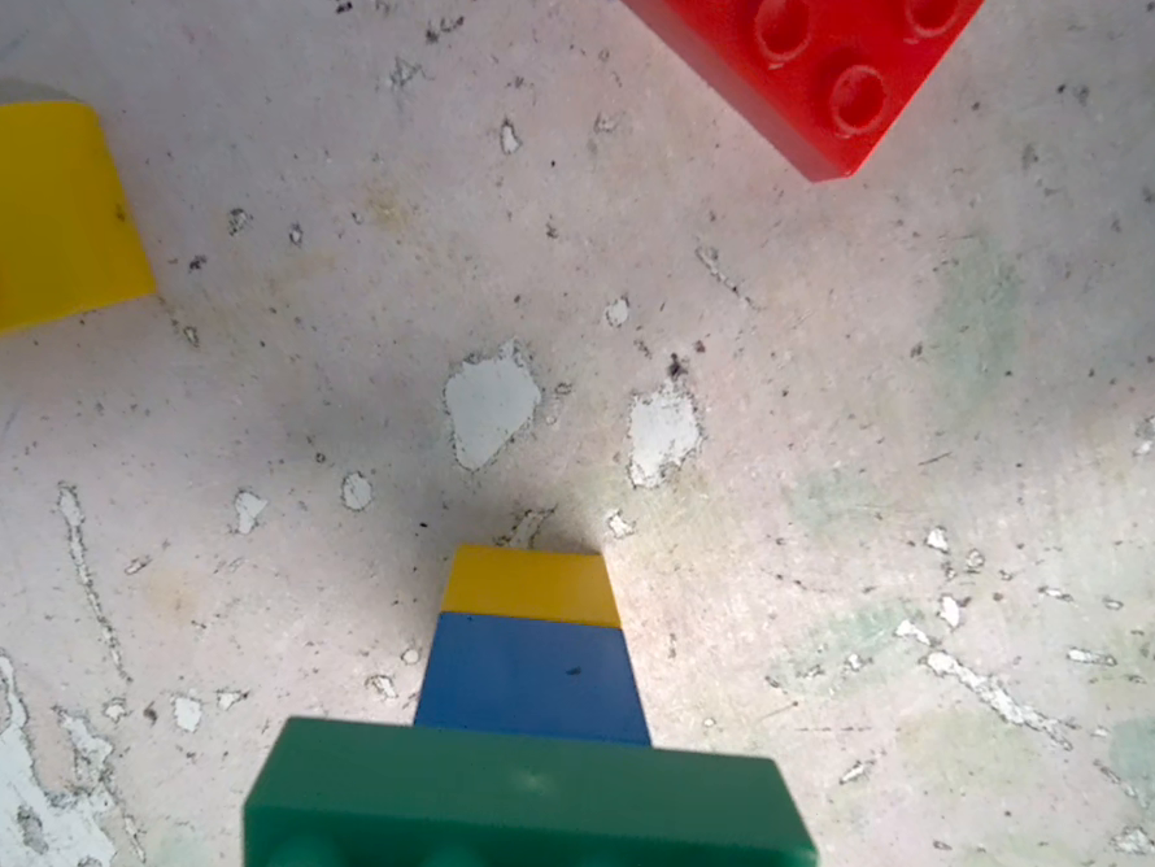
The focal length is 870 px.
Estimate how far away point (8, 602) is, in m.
0.187
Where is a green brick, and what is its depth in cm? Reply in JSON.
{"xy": [383, 806], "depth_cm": 8.0}
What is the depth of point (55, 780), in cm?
20.1
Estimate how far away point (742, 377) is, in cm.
17.3
